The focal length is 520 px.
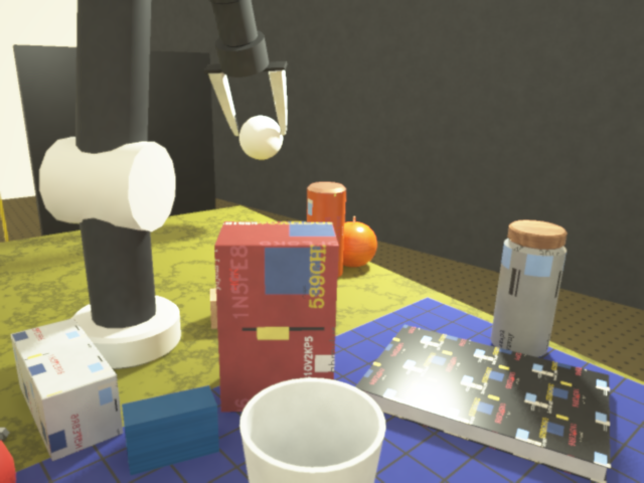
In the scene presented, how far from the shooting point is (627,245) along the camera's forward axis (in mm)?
2515

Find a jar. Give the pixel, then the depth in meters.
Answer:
(528, 287), 0.527 meters

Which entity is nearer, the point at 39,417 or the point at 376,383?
the point at 39,417

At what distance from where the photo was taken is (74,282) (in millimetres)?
720

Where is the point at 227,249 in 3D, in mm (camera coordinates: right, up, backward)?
(-74, -6, -411)

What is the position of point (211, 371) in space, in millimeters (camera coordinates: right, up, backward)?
(-110, -130, -520)

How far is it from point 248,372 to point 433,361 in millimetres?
186

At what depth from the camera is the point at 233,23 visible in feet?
2.442

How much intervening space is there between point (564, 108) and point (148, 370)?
8.403 ft

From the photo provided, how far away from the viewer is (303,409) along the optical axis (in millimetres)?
323

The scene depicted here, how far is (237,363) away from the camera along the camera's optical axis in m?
0.445

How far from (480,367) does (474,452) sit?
105 mm

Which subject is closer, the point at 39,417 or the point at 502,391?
the point at 39,417

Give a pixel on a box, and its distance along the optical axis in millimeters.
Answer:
(274,306), 430 millimeters

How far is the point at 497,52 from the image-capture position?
2.688m

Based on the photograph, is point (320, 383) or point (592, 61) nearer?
point (320, 383)

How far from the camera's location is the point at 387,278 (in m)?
0.763

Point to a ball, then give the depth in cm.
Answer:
(261, 138), 87.6 cm

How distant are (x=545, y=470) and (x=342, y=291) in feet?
1.180

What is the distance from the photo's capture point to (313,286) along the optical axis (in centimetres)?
42.6
